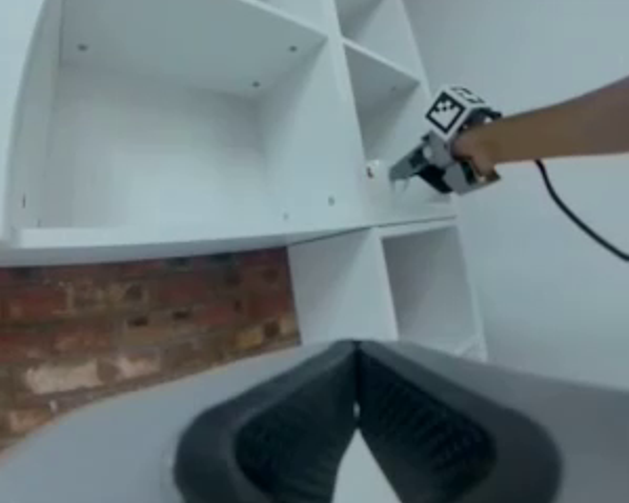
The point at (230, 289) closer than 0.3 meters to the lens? Nope.
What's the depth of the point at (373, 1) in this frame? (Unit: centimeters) 68.1 centimeters.
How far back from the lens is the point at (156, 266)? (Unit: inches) 21.7 inches.
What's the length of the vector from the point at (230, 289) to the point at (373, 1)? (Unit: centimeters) 82.0 centimeters.
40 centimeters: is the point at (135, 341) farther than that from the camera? Yep.
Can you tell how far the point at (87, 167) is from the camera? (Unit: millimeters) 424 millimeters.
